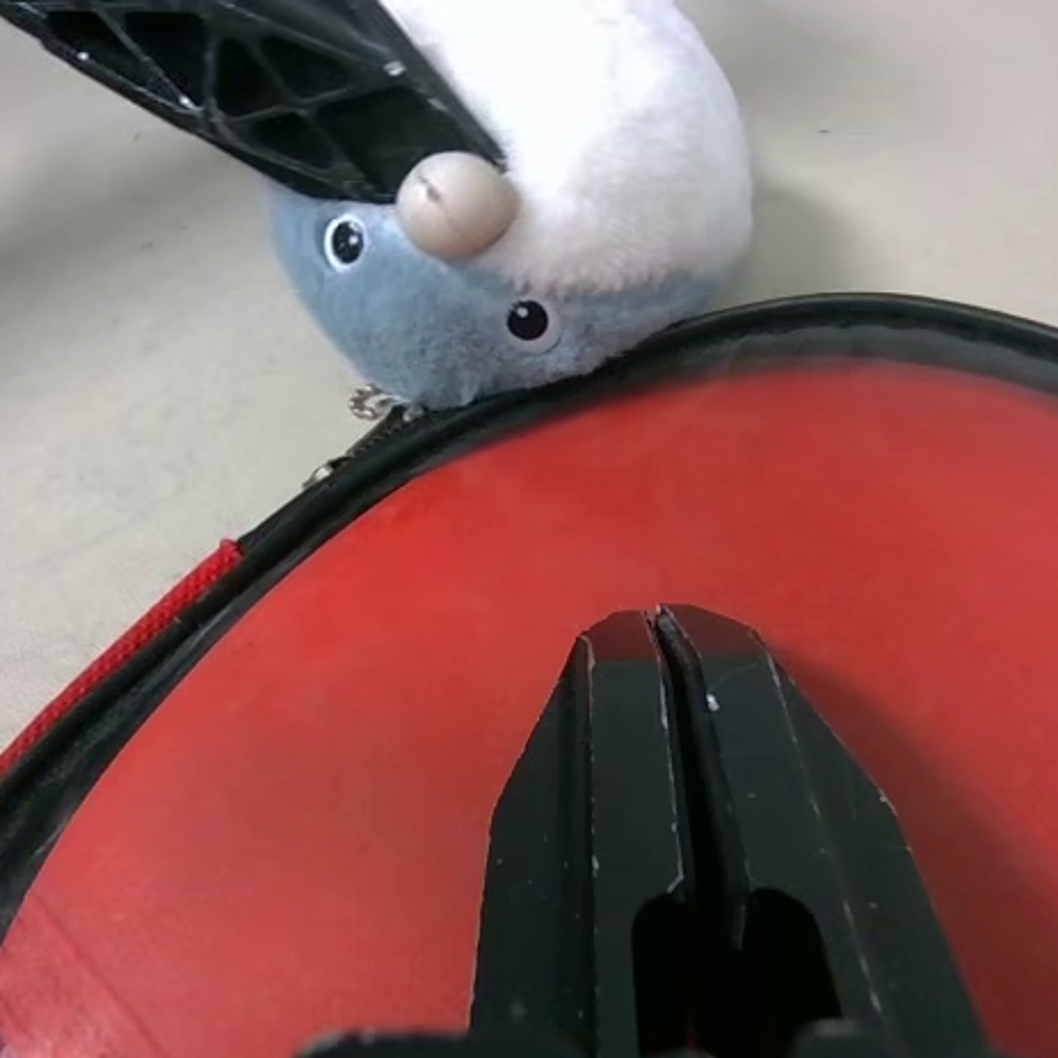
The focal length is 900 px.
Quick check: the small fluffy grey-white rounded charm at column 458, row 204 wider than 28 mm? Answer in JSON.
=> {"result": false}
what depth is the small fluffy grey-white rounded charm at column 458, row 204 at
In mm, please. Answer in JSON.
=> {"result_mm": 117}
